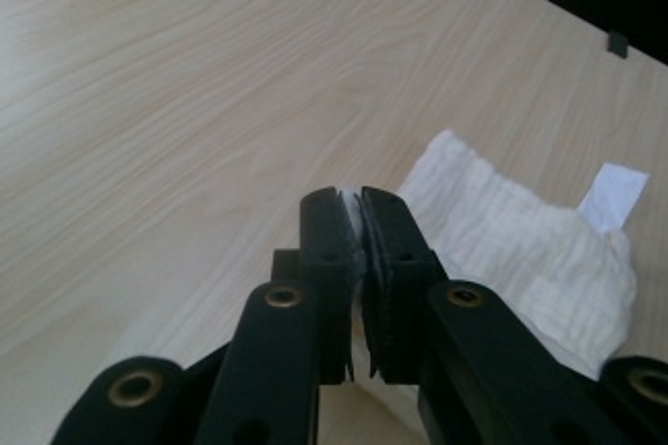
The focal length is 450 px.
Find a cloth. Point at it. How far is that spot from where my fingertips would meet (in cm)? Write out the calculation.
Where the fingertips would meet: pixel (344, 226), depth: about 11.4 cm
Cloth: pixel (513, 243), depth: about 26.2 cm
Forward = object depth - fingertip depth = 26.2 - 11.4 = 14.8 cm
Right of the fingertips: about 11.2 cm
Down from the fingertips: about 2.0 cm
Total distance = sqrt(forward^2 + right^2 + down^2) = sqrt(14.8^2 + 11.2^2 + 2.0^2) = 18.7 cm
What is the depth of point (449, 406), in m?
0.064
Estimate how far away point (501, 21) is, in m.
0.424
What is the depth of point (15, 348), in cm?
17.1
